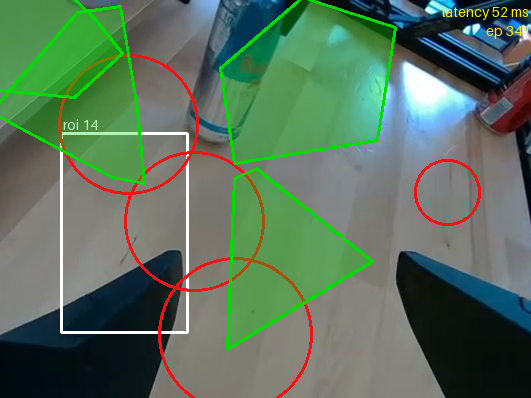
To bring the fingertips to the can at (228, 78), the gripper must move 0.03 metres left, 0.05 metres up and 0.19 metres forward.
